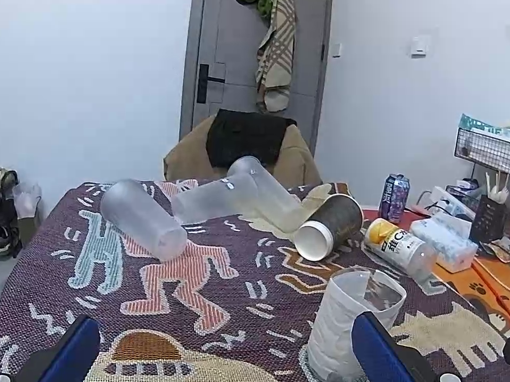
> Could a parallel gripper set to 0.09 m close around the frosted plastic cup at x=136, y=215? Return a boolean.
true
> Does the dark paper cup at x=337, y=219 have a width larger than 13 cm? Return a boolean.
false
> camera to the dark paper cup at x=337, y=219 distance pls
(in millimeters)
about 497 mm
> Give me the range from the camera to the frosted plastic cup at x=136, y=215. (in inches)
about 18.3 in
